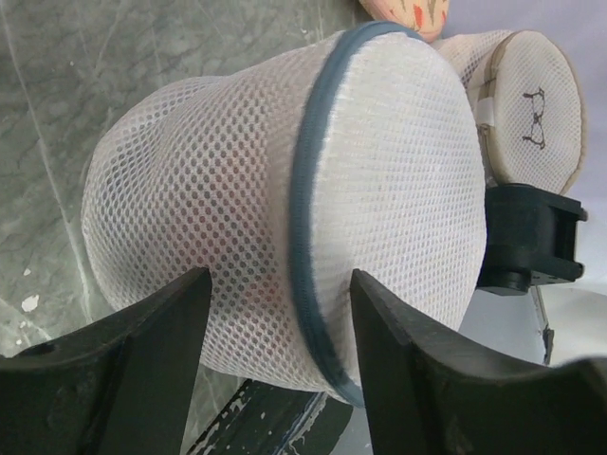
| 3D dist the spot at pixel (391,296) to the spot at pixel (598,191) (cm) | 59.9 |
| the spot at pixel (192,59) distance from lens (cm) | 26.2 |
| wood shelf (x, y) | Can't see any wood shelf. |
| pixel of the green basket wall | Not in the image. |
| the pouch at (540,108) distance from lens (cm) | 37.2 |
